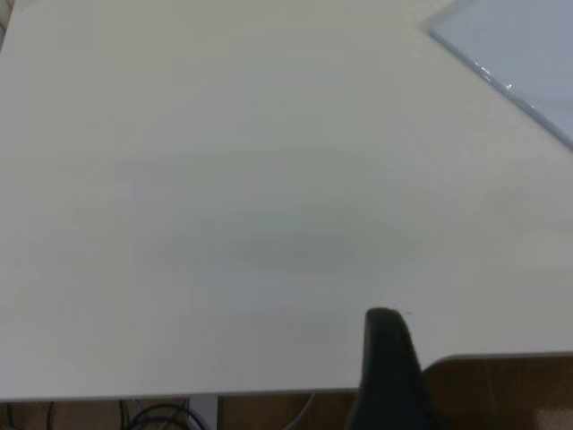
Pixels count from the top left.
Q: Which is nearer to us in this shot, the point at (263, 299) or the point at (117, 53)? Reply in plain English.
A: In the depth comparison of the point at (263, 299) and the point at (117, 53), the closer one is the point at (263, 299).
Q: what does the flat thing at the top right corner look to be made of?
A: It looks like clear, shiny plastic.
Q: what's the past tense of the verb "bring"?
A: brought
Q: In this picture, how far from the camera is the spot at (519, 54)? Roughly is fine. Reply in plain English.
A: The image puts the spot at (519, 54) at a depth of 24 inches.
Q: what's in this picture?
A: A mostly bare white table with a flat, shiny, see-through item at its top right corner, a dark gripper finger in front, and some cables below the edge.
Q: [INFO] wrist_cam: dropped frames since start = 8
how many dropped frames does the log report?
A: 8 frames
Q: i need the depth for the point at (200, 332)
Roughly is fine. Reply in plain English.
A: From where the picture was taken, the point at (200, 332) is about 19 inches away.
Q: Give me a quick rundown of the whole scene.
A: The view is mostly a plain white tabletop, with part of a flat, shiny, clear-looking item at the top right. A dark, blurry gripper finger comes in from the bottom. Past the table's near edge there are dark cables and a brown surface.
Q: what depth is the point at (201, 383) at
Roughly is fine. Reply in plain English.
A: From where the picture was taken, the point at (201, 383) is about 18 inches away.
